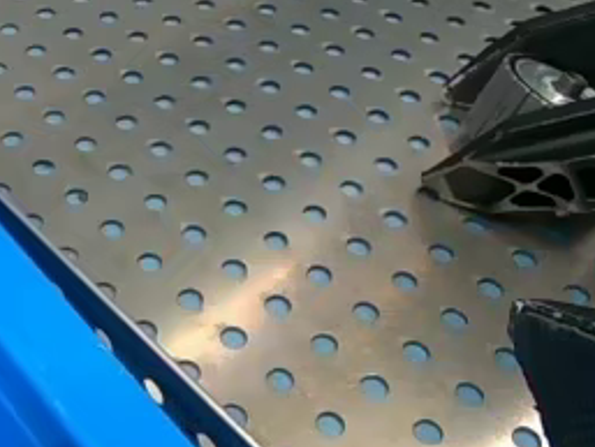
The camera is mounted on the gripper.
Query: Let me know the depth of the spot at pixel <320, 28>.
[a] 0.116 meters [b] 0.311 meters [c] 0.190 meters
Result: b
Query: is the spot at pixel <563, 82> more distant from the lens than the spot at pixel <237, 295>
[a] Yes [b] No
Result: a
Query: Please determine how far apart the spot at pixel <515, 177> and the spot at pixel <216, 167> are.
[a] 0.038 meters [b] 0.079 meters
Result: b
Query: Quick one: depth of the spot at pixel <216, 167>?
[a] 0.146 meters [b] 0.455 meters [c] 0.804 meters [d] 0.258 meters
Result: d
